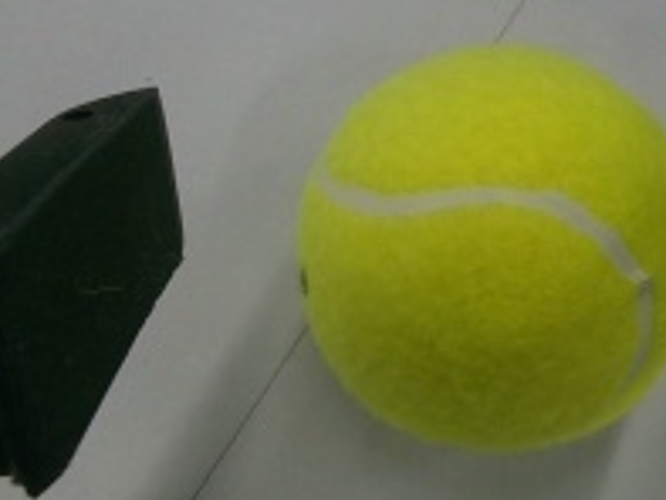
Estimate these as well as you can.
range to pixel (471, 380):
10 cm
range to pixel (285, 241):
15 cm
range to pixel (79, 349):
8 cm
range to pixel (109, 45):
17 cm
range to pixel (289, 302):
15 cm
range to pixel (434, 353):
10 cm
